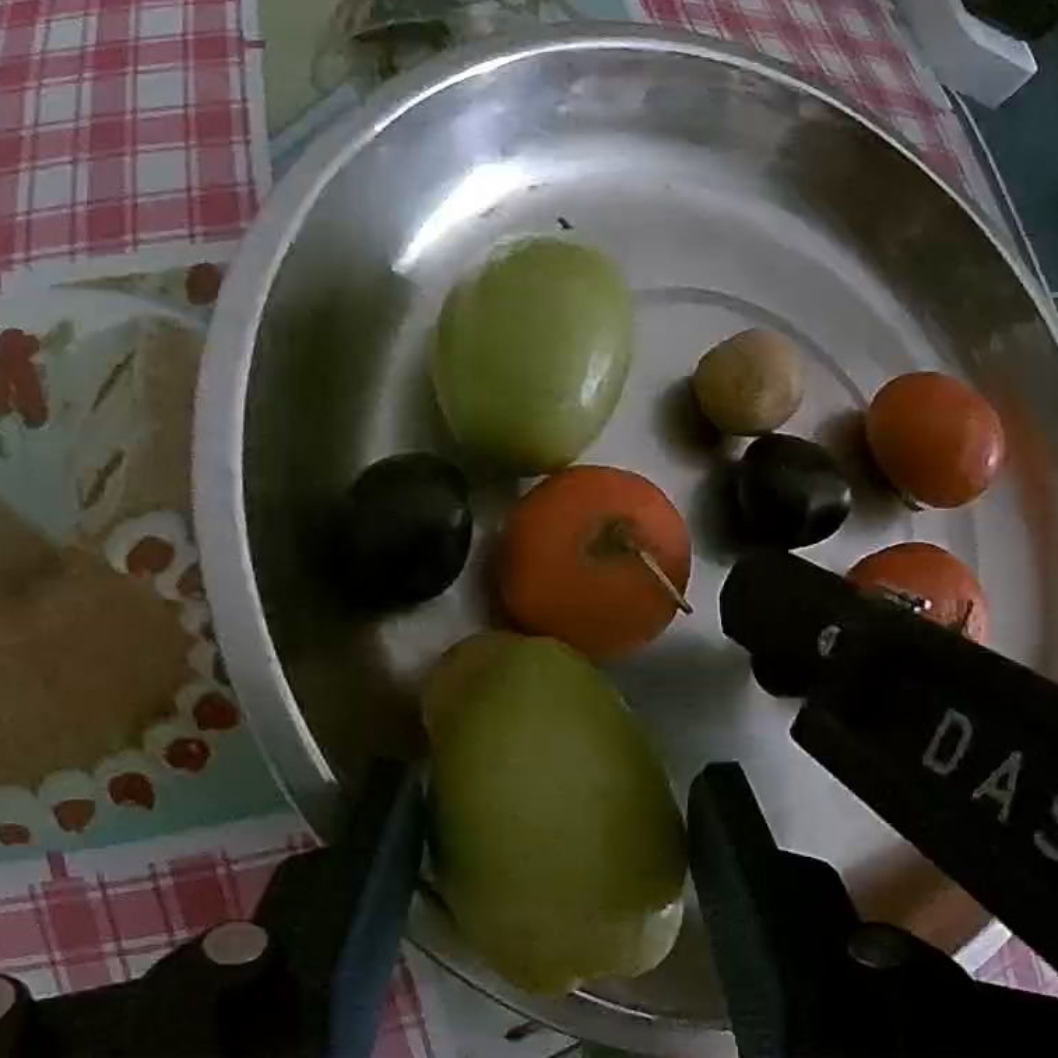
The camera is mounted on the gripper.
Distance from camera: which is greater, the large pale green pear-shaped fruit or the round shiny steel tray?
=> Looking at the large pale green pear-shaped fruit and the round shiny steel tray, the one further back is the round shiny steel tray.
Is the large pale green pear-shaped fruit more than 7 centimetres in width? Yes or no?
=> no
Depth of the pink checked tablecloth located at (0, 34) from the viewer (cm)?
=> The z-distance from the camera to the pink checked tablecloth is 16.0 centimetres.
